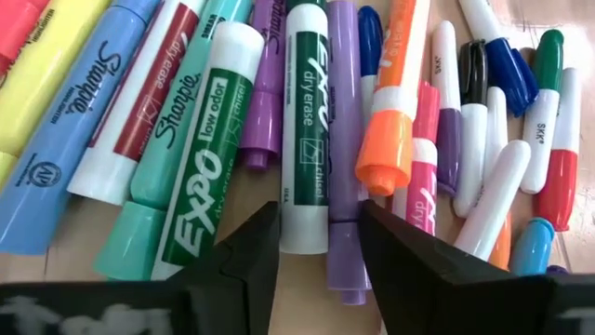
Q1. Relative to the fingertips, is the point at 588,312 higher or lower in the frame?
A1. Lower

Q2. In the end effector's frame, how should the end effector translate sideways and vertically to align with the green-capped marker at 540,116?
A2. Right by 101 millimetres / up by 29 millimetres

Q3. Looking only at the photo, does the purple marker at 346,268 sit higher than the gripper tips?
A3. No

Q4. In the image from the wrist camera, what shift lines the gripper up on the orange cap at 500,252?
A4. Right by 69 millimetres / down by 16 millimetres

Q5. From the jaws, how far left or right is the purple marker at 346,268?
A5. Right by 6 millimetres

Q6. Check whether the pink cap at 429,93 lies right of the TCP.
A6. Yes

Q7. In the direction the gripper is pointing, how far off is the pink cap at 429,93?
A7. 29 millimetres

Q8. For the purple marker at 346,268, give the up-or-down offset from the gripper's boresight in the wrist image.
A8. Down by 12 millimetres

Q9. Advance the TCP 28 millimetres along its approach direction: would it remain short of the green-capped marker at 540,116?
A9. Yes

